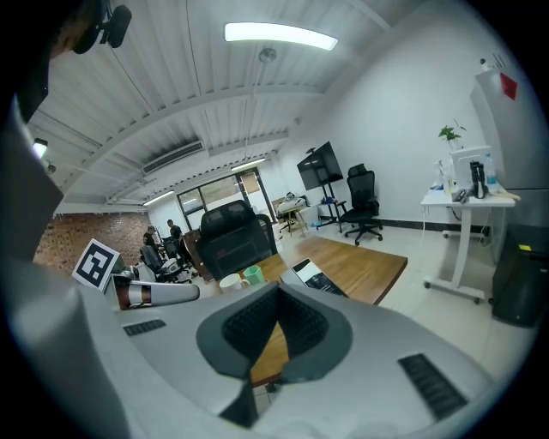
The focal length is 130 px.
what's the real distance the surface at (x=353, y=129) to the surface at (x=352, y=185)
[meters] 0.90 meters
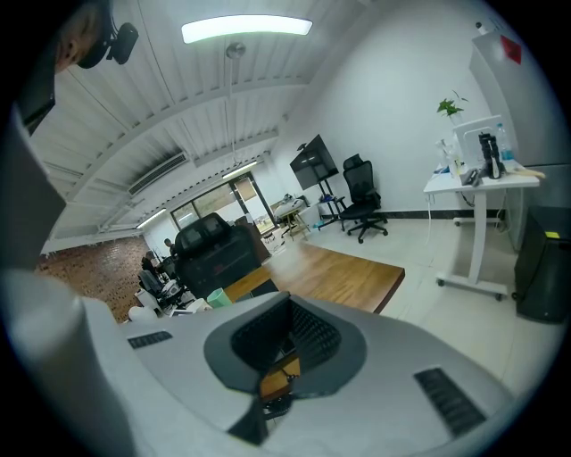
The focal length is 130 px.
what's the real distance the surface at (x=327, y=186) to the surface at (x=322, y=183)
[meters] 0.29 meters
